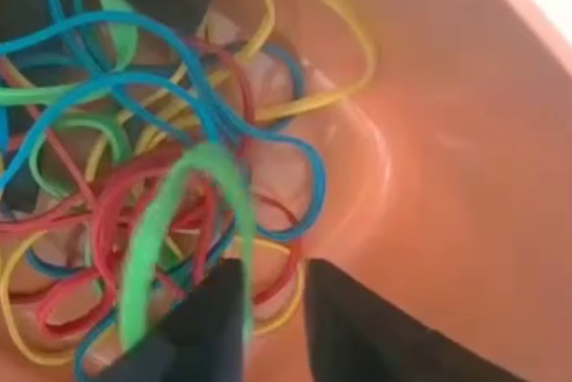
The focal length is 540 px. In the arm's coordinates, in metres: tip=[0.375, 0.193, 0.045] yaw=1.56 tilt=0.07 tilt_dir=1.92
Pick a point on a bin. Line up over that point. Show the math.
Bin: pixel (503, 215)
Where the gripper would land: (249, 213)
Gap right in the image: about 0.052 m
Gap up in the image: about 0.009 m
Image right, in the arm's axes = (cos(yaw), sin(yaw)) = (cos(1.56), sin(1.56)) = (0.011, 1.000)
Image up, in the arm's axes = (-sin(yaw), cos(yaw)) = (-1.000, 0.011)
Move = gap right * image right + gap up * image up = 0.052 * (0.011, 1.000) + 0.009 * (-1.000, 0.011) = (-0.008, 0.052) m
New position = tip + move = (0.375, 0.193) + (-0.008, 0.052) = (0.367, 0.245) m
Distance to move = sqrt((-0.008)^2 + 0.052^2) = 0.053 m
Already lined up (within 0.02 m)? 0.053 >= 0.02, so no
